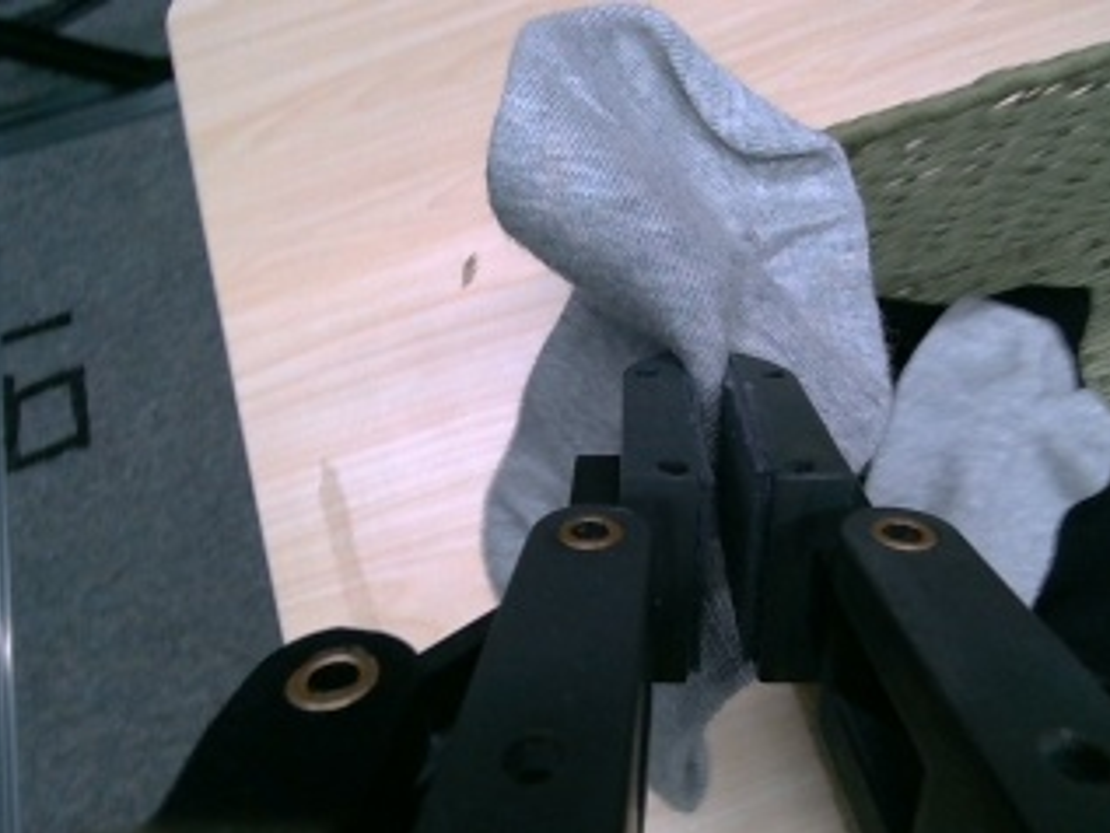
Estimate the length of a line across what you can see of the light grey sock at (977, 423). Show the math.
Actual size ≈ 7.4 cm
Opposite edges: (900, 374), (1089, 495)
Size in the image = sqrt((1089 - 900)^2 + (495 - 374)^2) = 224 px
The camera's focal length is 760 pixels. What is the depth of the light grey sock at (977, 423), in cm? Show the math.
Distance from the camera = focal length * actual size / size in the image = 760 * 7.4 / 224 = 25.1 cm
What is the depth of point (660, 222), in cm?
11.4
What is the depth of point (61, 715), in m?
0.90
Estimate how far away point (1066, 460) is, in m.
0.25
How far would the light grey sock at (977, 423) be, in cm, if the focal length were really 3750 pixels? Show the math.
Distance from the camera = focal length * actual size / size in the image = 3750 * 7.4 / 224 = 123.9 cm
